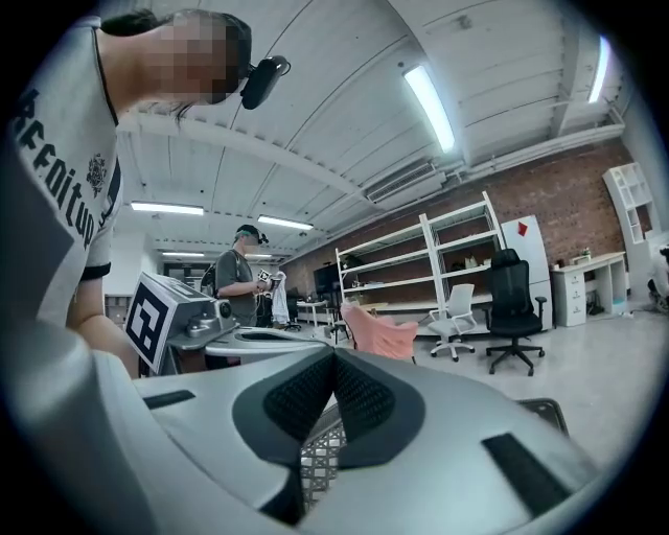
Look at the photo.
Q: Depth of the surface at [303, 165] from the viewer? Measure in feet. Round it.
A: 5 ft
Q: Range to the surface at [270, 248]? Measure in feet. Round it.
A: 15 ft
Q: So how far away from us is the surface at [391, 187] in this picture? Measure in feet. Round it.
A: 7 ft
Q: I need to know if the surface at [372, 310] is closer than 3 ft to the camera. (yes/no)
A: no
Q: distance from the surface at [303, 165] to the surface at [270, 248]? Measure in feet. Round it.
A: 11 ft
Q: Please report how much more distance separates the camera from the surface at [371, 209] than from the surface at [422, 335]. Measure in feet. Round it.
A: 3 ft
